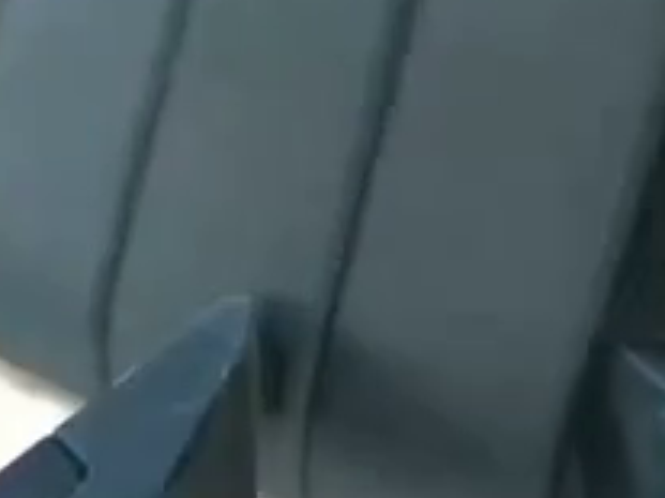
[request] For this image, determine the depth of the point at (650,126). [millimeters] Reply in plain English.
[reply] The camera is separated from the point at (650,126) by 96 millimeters.
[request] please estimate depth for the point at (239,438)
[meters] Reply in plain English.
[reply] From where the picture was taken, the point at (239,438) is about 0.088 meters away.
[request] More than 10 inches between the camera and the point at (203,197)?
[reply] no
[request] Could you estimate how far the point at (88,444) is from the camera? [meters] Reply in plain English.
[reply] The camera sees the point at (88,444) at a depth of 0.072 meters.
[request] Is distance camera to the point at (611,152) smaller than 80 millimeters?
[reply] no
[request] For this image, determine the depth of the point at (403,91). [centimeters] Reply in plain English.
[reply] The point at (403,91) is at a depth of 10.8 centimeters.
